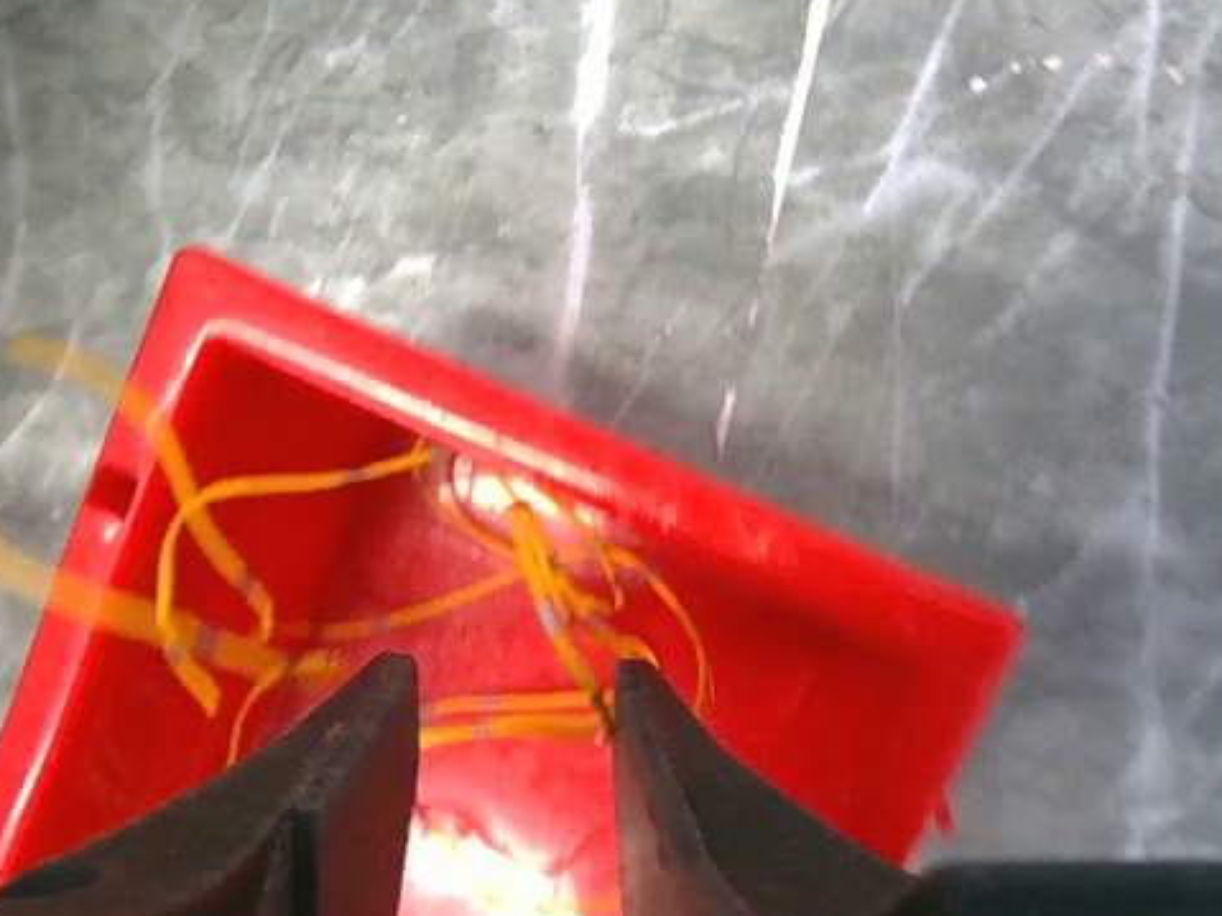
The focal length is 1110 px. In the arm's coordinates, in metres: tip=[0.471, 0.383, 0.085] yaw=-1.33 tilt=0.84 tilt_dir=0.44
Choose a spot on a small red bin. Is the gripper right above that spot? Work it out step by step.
Small red bin: at (868, 621)
Going straight down, the gripper lands at: (600, 617)
Offset right in the image ~ 0.047 m
Offset up in the image ~ 0.009 m
Image right, in the arm's axes = (cos(yaw), sin(yaw)) = (cos(-1.33), sin(-1.33)) = (0.238, -0.971)
Image up, in the arm's axes = (-sin(yaw), cos(yaw)) = (0.971, 0.238)
Move = offset right * image right + offset up * image up = 0.047 * (0.238, -0.971) + 0.009 * (0.971, 0.238) = (0.020, -0.043) m
New position = tip + move = (0.471, 0.383) + (0.020, -0.043) = (0.491, 0.340) m
Length of the move = sqrt(0.020**2 + (-0.043)**2) = 0.047 m
Lined up (within 0.02 m)? 0.047 >= 0.02, so no
